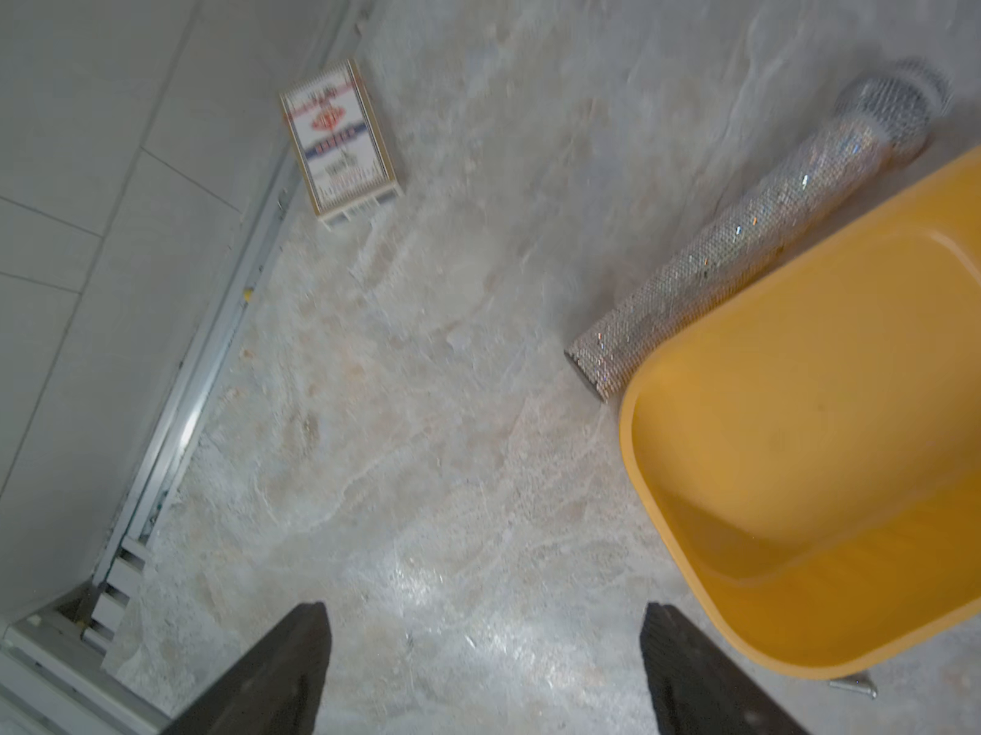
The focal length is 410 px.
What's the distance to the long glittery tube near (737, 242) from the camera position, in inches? Roughly 9.0 in
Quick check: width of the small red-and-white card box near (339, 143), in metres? Roughly 0.057 m
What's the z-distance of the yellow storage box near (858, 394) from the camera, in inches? Roughly 9.5 in
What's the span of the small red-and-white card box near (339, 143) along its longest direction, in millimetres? Roughly 87 mm
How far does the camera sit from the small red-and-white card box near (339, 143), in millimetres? Roughly 271 mm
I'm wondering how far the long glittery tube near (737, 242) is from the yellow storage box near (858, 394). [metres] Roughly 0.113 m
